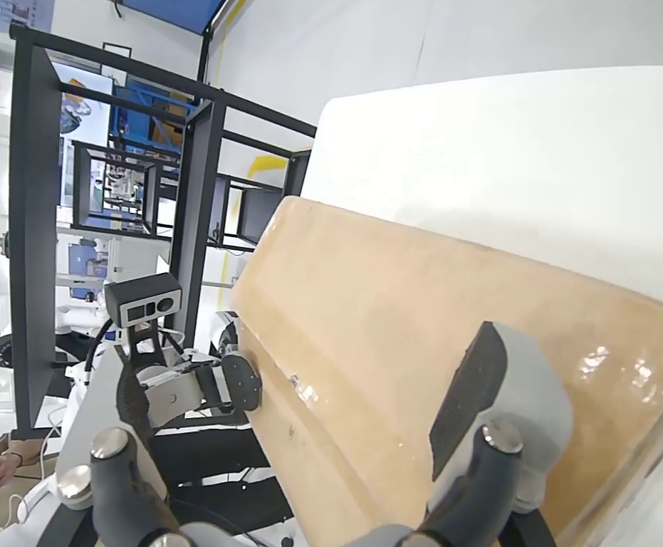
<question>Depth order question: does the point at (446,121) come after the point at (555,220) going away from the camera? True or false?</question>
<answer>true</answer>
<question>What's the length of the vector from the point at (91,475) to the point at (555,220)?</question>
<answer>32.5 cm</answer>
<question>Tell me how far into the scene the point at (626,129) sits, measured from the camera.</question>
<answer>24.7 cm</answer>
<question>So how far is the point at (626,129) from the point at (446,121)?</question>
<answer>18.2 cm</answer>
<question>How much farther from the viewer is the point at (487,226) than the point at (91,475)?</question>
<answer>27.0 cm</answer>
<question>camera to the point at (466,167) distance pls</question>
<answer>36.5 cm</answer>
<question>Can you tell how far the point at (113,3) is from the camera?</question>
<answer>335.5 cm</answer>
